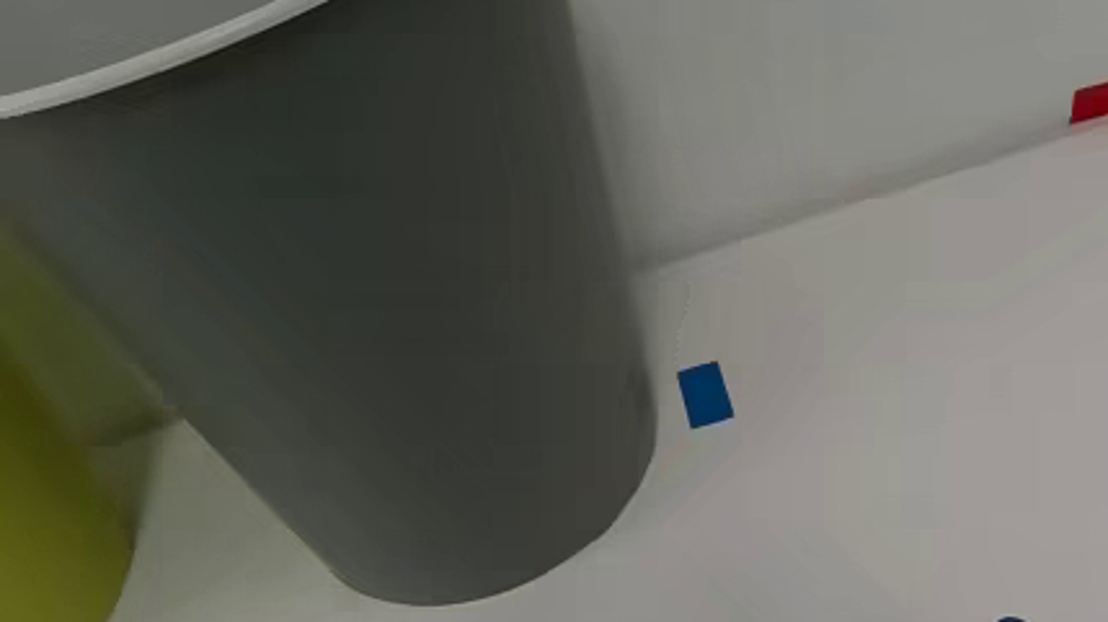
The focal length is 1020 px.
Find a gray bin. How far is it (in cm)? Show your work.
Pixel: (388, 287)
Edge pixels: (66, 278), (603, 174)
Apparent size = sqrt((603 - 66)^2 + (278 - 174)^2) = 547 px
True size ≈ 16.5 cm
Distance from the camera = focal length * true size / apparent size = 1020 * 16.5 / 547 = 30.8 cm
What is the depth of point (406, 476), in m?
0.334
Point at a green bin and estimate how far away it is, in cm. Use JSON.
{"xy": [47, 494], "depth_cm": 40.1}
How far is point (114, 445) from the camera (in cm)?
52.3
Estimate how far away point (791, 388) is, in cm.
42.4
